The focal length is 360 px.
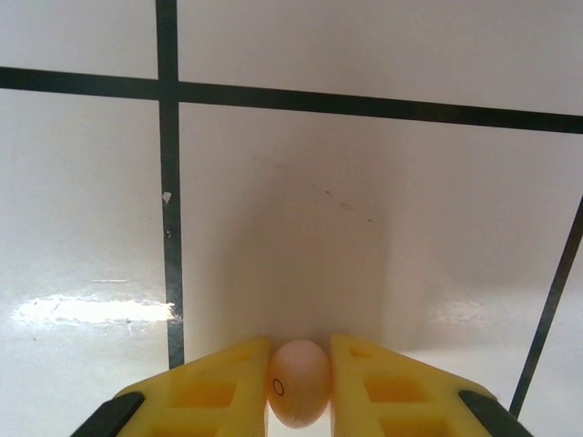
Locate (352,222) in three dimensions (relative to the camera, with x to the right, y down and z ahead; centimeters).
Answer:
(1.4, 0.0, 8.4)

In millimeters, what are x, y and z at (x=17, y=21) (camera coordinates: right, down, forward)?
(-50, -37, 65)

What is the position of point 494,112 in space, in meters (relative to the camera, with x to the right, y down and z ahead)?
(0.045, -0.024, 0.078)

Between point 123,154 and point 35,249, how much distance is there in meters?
0.030

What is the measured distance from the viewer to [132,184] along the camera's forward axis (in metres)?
0.076

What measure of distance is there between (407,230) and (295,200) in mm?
28

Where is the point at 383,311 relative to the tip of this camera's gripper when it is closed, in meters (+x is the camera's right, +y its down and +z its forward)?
(0.022, -0.011, 0.000)

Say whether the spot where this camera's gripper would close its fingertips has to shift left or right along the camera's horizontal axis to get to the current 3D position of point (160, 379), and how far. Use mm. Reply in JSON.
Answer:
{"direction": "left", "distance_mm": 27}

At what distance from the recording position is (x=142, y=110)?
7.2 centimetres

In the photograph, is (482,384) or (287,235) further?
(482,384)

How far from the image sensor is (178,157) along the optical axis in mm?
75

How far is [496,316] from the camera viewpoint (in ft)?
0.317

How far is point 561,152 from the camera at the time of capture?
83 millimetres

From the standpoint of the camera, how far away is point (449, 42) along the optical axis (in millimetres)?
73

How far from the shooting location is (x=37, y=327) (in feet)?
0.279

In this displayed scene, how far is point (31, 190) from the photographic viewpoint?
7.5 centimetres

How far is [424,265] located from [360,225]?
20mm

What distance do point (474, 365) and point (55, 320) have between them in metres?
0.111

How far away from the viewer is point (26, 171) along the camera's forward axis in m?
0.074

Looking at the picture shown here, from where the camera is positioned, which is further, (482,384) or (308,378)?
(482,384)

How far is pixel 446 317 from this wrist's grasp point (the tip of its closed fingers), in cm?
4.0

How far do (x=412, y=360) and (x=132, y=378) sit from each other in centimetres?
6.9

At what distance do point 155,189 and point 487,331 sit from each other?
0.306ft
